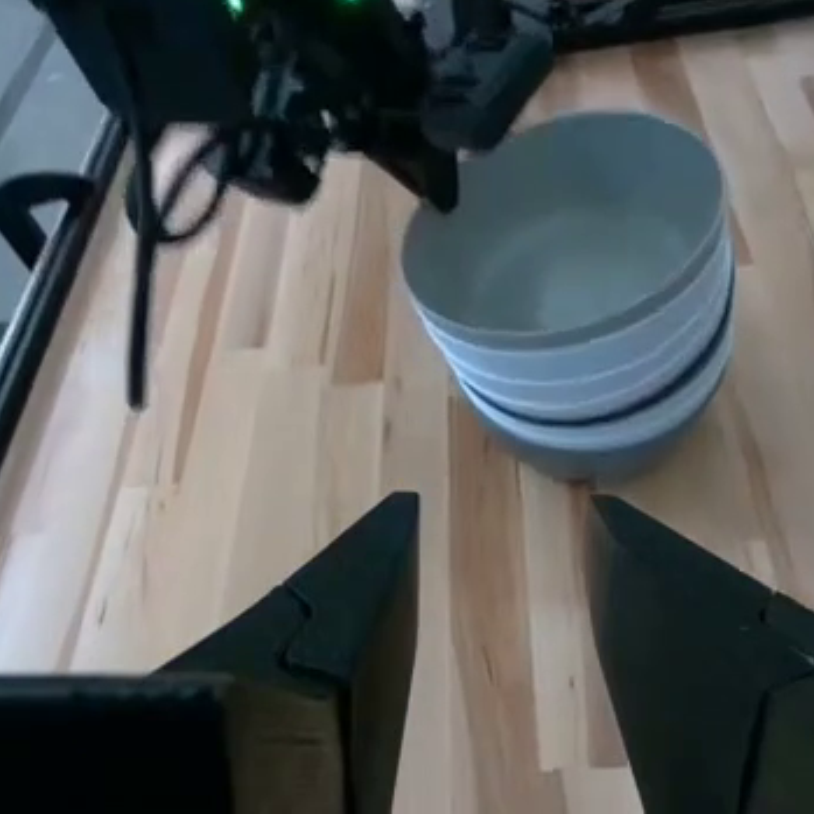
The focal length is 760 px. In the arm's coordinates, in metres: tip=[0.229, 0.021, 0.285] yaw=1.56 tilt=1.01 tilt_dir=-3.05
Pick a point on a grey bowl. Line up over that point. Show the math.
Grey bowl: at (577, 239)
Where the gripper would land: below the image
Error right in the image ≈ 0.031 m
Error up in the image ≈ 0.272 m
Image right, in the arm's axes = (cos(yaw), sin(yaw)) = (cos(1.56), sin(1.56)) = (0.011, 1.000)
Image up, in the arm's axes = (-sin(yaw), cos(yaw)) = (-1.000, 0.011)
Move = error right × image right + error up × image up = 0.031 × (0.011, 1.000) + 0.272 × (-1.000, 0.011) = (-0.272, 0.034) m
Goal = tip + move = (0.229, 0.021) + (-0.272, 0.034) = (-0.043, 0.055) m
Distance to move = √((-0.272)² + 0.034²) = 0.274 m
Lined up to begin with (within 0.02 m)? 0.274 ≥ 0.02, so no
